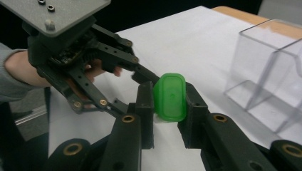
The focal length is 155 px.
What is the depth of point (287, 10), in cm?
134.5
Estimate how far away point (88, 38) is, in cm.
16.5
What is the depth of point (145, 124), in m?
0.08
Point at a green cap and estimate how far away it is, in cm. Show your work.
Location: (170, 97)
Opposite edges: (169, 73), (170, 122)
Apparent size = sqrt((170 - 169)**2 + (122 - 73)**2) = 49 px
Actual size ~ 2.7 cm
Depth = focal length * actual size / apparent size = 155 * 2.7 / 49 = 8.5 cm
